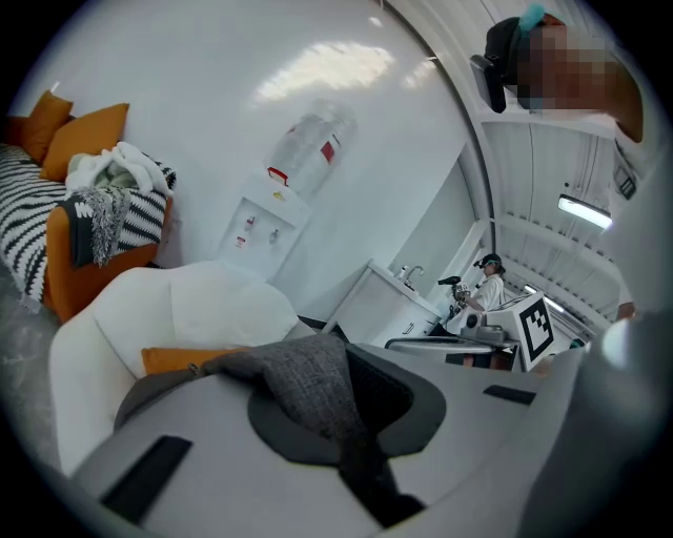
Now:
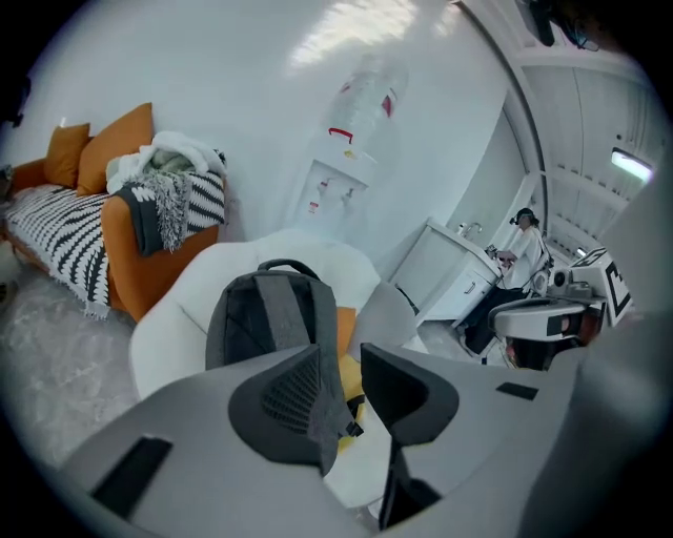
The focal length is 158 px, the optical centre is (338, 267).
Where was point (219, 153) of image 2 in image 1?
[170, 173]
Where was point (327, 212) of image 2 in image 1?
[254, 248]
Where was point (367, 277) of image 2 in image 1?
[285, 318]
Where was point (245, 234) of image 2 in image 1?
[181, 255]
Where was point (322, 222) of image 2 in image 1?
[248, 257]
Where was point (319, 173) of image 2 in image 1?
[248, 210]
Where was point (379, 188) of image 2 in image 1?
[319, 228]
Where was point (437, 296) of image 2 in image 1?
[373, 336]
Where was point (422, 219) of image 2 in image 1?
[364, 260]
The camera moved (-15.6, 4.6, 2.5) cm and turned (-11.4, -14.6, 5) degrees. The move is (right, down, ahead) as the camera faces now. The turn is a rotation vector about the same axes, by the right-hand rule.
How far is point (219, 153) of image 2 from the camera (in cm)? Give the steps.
In image 1: (170, 173)
Lens distortion: too large to triangulate
Depth by eye ≈ 57.4 cm
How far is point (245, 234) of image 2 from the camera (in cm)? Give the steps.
In image 1: (181, 255)
Lens distortion: too large to triangulate
Depth by eye ≈ 87.4 cm
